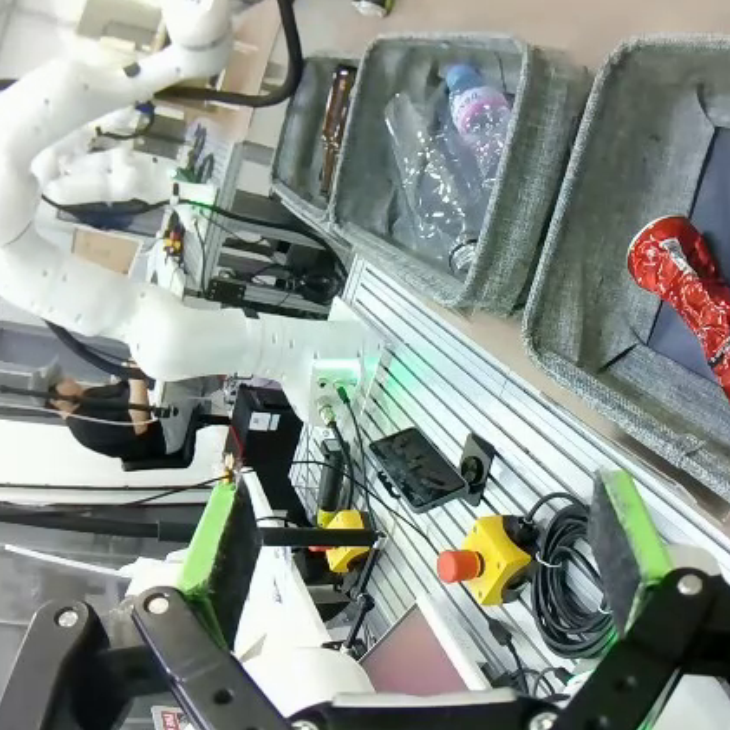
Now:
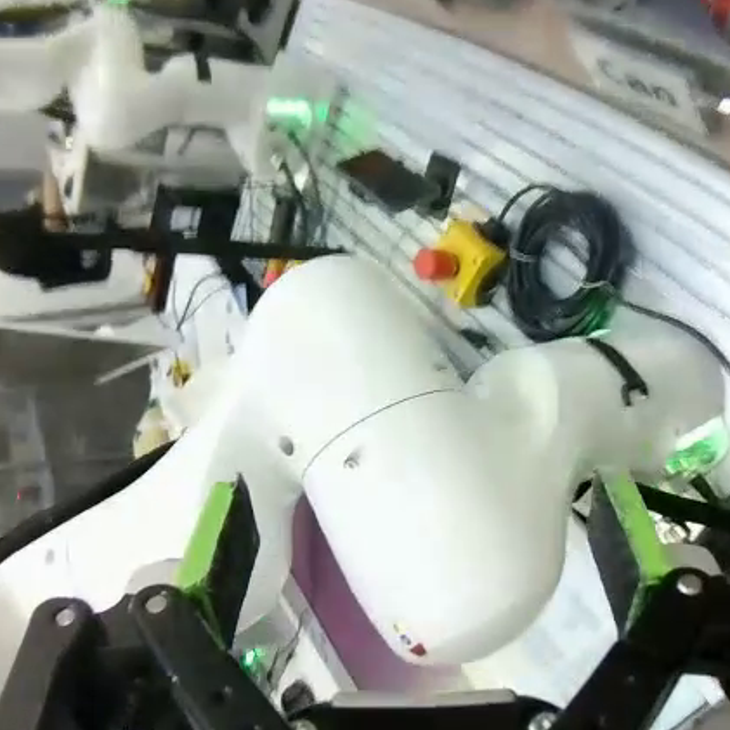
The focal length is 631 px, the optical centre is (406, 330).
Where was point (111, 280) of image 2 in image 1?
[193, 464]
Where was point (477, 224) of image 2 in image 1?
[507, 519]
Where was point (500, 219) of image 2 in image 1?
[529, 517]
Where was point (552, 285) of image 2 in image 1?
[577, 594]
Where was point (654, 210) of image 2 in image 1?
[677, 532]
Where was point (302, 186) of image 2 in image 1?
[350, 444]
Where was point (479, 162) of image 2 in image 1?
[512, 453]
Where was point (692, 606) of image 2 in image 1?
on the gripper
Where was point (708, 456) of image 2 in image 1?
out of view
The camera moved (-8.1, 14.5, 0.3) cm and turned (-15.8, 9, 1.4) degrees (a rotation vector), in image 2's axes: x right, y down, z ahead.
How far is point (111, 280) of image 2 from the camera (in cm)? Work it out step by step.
Same point in image 1: (193, 464)
Lens distortion: too large to triangulate
Depth ≈ 324.4 cm
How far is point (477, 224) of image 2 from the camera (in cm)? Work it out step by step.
Same point in image 1: (507, 519)
Lens distortion: too large to triangulate
Depth ≈ 74.1 cm
